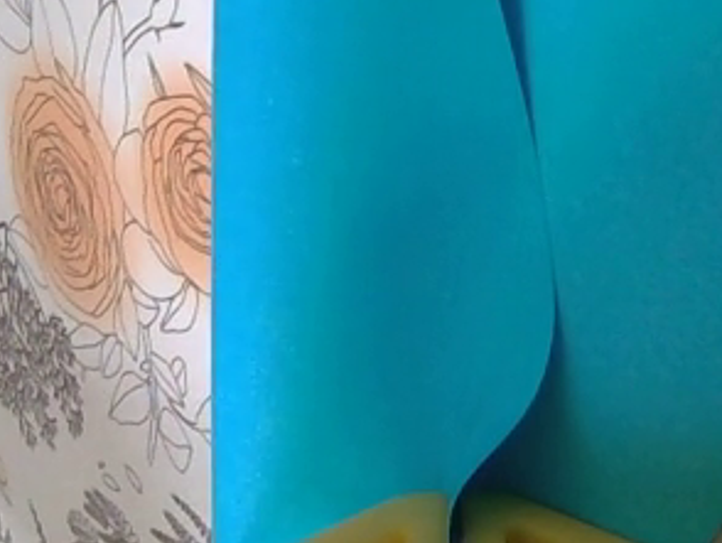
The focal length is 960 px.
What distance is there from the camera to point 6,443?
0.21m

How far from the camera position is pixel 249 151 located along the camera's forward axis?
3.70 inches

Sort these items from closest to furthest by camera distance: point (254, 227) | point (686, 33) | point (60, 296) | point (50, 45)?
1. point (686, 33)
2. point (254, 227)
3. point (50, 45)
4. point (60, 296)

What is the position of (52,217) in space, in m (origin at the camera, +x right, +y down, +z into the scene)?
(-0.050, -0.009, 0.161)

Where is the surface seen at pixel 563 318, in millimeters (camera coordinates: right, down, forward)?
(16, 4, 76)

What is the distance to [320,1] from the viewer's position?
83 mm

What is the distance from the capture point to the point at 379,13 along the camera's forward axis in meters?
0.08

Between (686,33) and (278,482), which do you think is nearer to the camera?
(686,33)

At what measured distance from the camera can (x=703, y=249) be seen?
65 millimetres

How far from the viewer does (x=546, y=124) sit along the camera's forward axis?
2.83 inches

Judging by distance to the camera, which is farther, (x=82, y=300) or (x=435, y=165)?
(x=82, y=300)

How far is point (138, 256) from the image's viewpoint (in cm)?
14.0

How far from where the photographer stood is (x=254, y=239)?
0.10m

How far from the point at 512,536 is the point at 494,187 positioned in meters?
0.03

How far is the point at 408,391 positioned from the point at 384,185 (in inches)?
0.77

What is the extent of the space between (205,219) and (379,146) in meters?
0.04

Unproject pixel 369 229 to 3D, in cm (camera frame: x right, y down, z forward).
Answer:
(0.1, -0.4, 8.7)

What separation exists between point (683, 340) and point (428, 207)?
0.03 meters

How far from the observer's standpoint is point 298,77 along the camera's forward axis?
0.285 feet

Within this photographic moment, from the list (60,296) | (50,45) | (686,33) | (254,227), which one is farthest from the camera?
(60,296)

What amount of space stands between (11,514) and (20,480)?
0.02m

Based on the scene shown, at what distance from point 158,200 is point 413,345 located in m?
0.06

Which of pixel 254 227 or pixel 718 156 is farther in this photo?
pixel 254 227
